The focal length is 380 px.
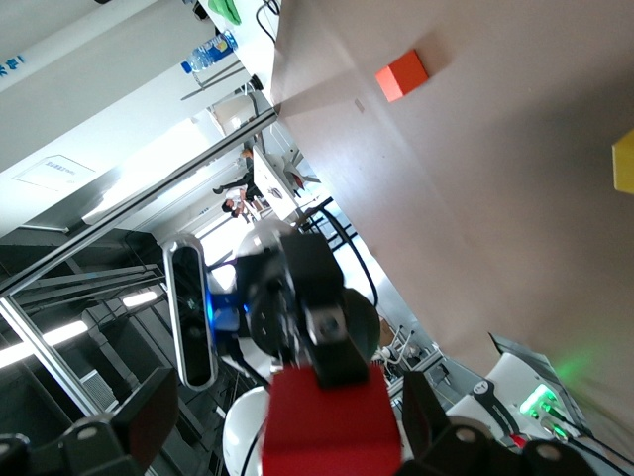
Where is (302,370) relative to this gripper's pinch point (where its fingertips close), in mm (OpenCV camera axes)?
(1, 16, 59)

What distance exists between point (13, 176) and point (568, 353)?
2.973 meters

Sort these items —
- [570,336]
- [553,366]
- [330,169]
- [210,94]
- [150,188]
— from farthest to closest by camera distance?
1. [210,94]
2. [150,188]
3. [330,169]
4. [553,366]
5. [570,336]

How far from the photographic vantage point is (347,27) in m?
0.662

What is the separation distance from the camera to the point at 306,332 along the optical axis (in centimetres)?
23.7

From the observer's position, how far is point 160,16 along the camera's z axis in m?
2.329

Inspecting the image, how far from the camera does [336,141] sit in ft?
3.482

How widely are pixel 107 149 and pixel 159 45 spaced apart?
34.05 inches

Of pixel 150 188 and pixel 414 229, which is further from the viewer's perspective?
pixel 150 188

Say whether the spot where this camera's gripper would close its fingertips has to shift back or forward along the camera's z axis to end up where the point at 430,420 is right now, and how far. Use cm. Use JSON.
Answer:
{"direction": "back", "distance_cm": 5.0}

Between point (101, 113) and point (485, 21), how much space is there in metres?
2.531

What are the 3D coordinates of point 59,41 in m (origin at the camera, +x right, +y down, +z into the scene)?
(-1.495, -1.142, 2.187)

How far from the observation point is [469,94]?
0.508m

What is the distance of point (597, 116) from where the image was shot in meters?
0.372

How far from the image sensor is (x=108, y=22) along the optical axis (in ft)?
7.364

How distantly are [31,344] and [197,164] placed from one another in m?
0.859

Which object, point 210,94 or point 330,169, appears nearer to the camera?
point 330,169

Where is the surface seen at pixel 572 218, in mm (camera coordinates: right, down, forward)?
(320, -27, 482)

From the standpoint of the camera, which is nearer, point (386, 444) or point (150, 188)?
point (386, 444)

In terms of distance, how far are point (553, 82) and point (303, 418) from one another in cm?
40.7

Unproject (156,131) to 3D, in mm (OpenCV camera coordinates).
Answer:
(-1266, -837, 2952)

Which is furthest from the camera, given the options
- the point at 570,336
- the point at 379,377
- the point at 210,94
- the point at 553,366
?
the point at 210,94

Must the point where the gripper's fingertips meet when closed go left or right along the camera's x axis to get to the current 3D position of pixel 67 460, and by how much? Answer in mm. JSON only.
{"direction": "left", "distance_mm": 53}

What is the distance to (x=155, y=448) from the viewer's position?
0.129 meters

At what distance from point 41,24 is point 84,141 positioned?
2.195 feet

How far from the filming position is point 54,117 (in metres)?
2.260

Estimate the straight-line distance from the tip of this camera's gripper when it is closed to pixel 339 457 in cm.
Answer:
4.1
